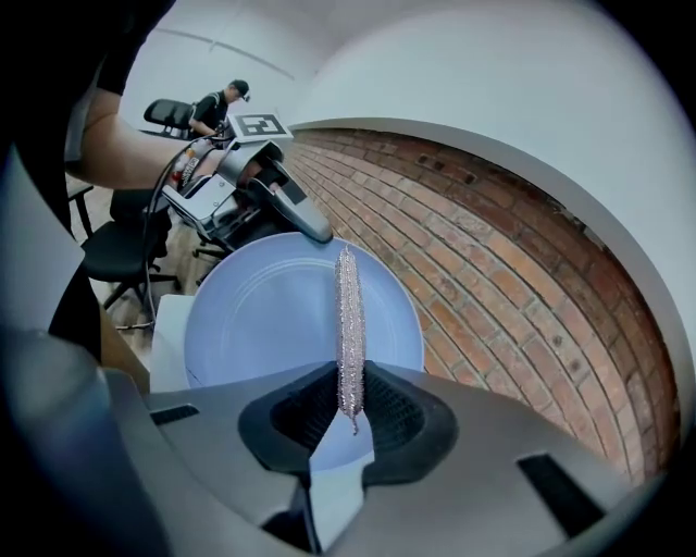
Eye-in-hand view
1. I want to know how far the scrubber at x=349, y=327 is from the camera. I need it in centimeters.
It's 11 centimeters away.
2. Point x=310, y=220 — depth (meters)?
0.17 meters, roughly.
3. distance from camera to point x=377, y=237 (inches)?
23 inches or so.
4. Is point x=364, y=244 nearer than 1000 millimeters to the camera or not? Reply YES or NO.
YES
